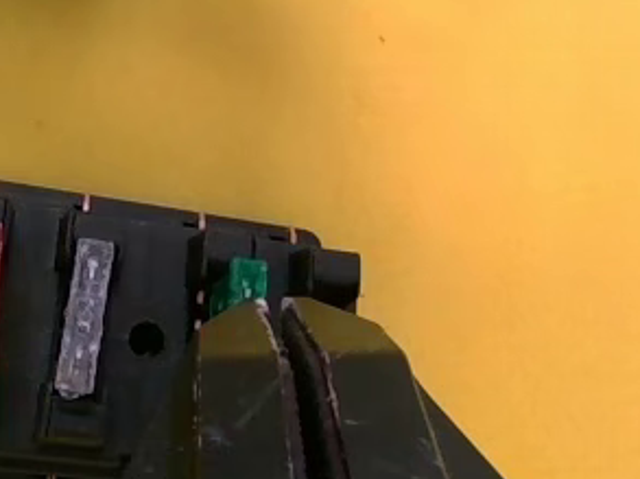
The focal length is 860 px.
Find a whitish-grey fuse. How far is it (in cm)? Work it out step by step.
Location: (81, 337)
Edge pixels: (73, 396), (96, 240)
Size in pixels = sqrt((96 - 73)^2 + (396 - 240)^2) = 158 px
Real size ≈ 2.2 cm
Depth = focal length * real size / size in pixels = 860 * 2.2 / 158 = 12.0 cm
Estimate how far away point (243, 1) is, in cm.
15.2
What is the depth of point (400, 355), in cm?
8.0
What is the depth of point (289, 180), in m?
0.144
